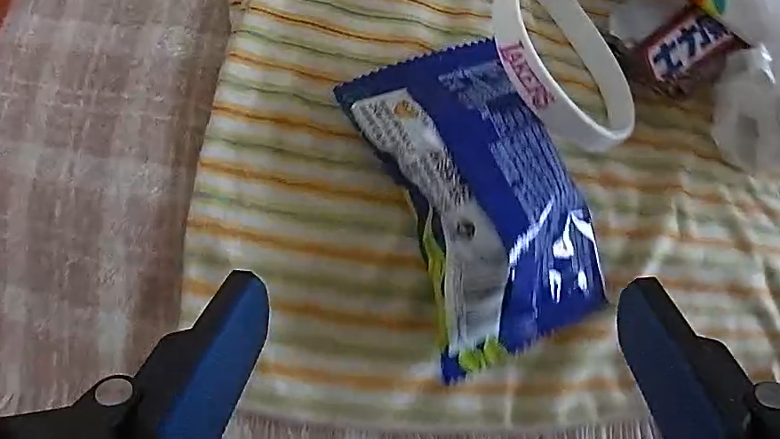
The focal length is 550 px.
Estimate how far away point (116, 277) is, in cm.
14.1
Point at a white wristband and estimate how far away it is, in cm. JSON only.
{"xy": [566, 120], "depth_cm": 16.5}
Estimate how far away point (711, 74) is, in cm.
20.1
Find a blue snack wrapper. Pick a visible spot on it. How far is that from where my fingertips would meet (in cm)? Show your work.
Where the fingertips would meet: at (437, 281), depth ~ 13.1 cm
Blue snack wrapper: at (502, 216), depth ~ 14.8 cm
Ahead = object depth - fingertip depth = 14.8 - 13.1 = 1.7 cm
Right of the fingertips ~ 1.8 cm
Down from the fingertips ~ -1.4 cm
Total distance = sqrt(ahead**2 + right**2 + down**2) = sqrt(1.7**2 + 1.8**2 + (-1.4)**2) = 2.8 cm
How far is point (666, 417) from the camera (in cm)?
7.7
